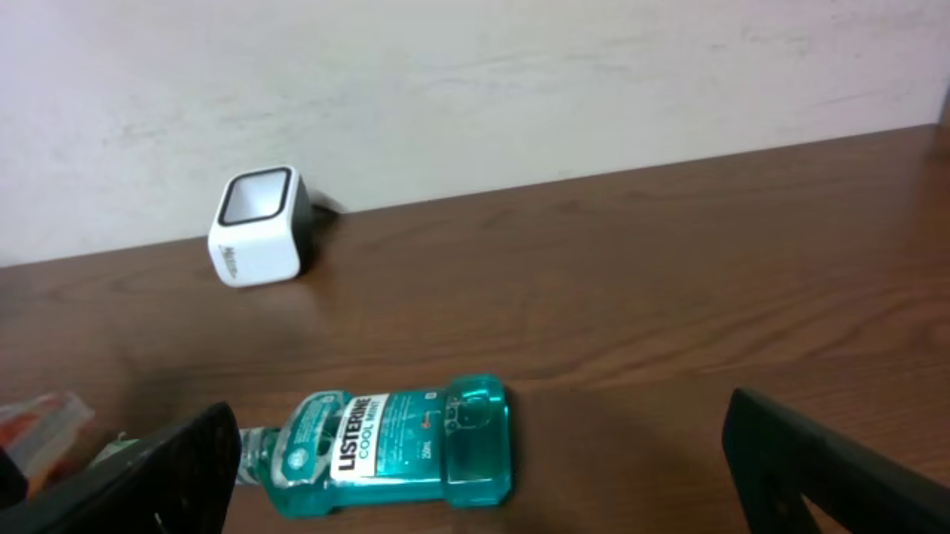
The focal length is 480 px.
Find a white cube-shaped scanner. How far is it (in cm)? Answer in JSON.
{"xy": [256, 227], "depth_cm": 47.1}
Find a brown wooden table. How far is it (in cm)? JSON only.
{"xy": [670, 297], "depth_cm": 37.5}
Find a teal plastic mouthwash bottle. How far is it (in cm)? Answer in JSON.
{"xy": [389, 442], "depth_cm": 25.4}
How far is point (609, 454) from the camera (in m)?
0.269
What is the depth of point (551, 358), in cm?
34.1
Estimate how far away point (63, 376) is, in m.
0.419
